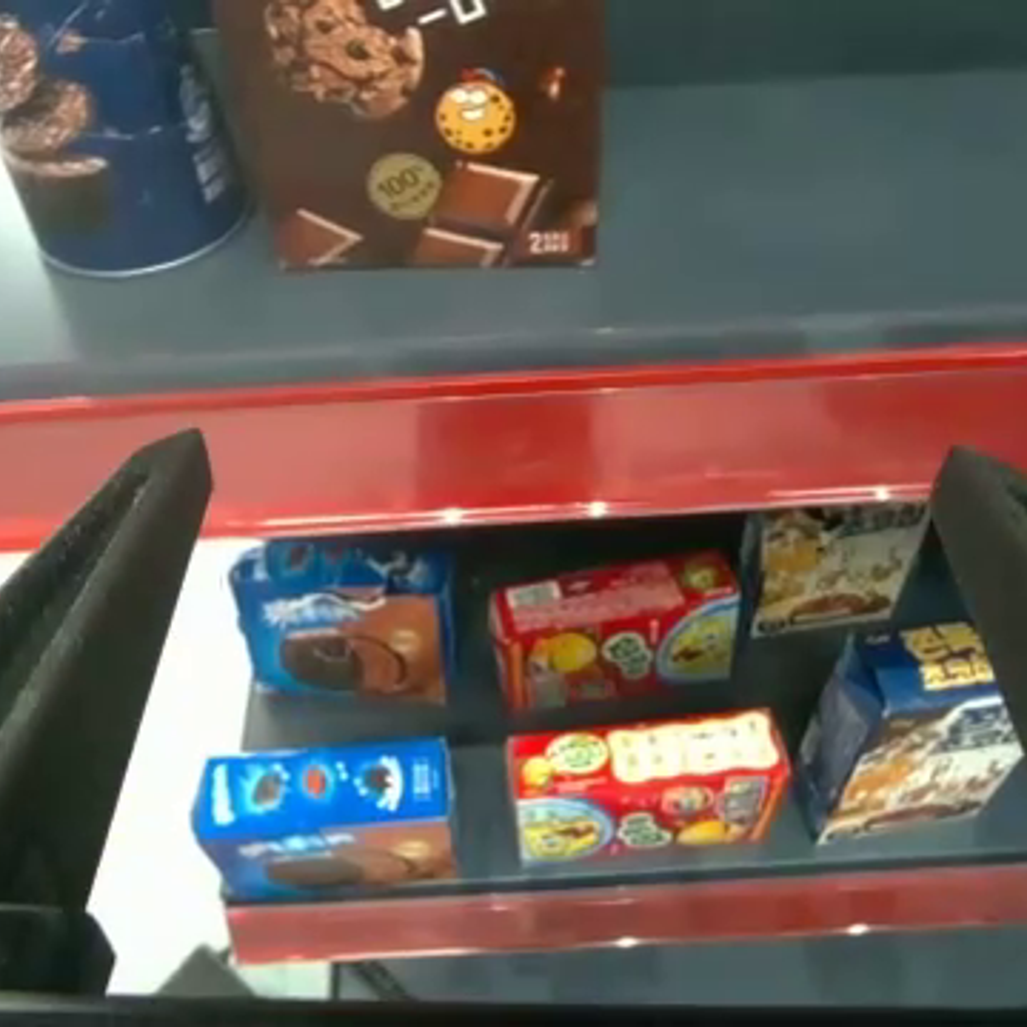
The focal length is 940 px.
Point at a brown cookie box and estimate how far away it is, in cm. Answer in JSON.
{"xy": [412, 129], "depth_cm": 23.0}
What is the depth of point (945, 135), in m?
0.295
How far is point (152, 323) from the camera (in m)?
0.249
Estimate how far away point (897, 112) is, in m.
0.306
